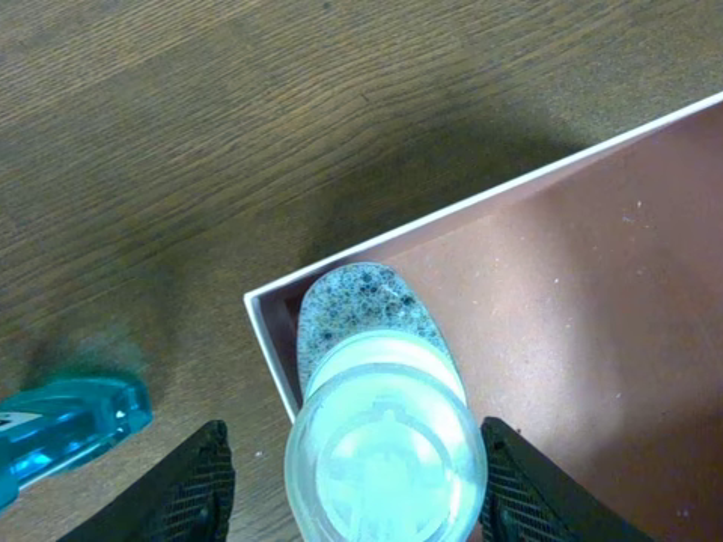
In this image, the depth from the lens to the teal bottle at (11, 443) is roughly 15.2 centimeters.
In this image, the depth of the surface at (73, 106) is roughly 26.4 centimeters.
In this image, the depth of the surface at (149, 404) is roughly 24.9 centimeters.
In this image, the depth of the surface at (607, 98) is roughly 25.9 centimeters.
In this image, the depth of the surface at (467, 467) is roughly 7.9 centimeters.
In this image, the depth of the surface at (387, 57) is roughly 26.3 centimeters.
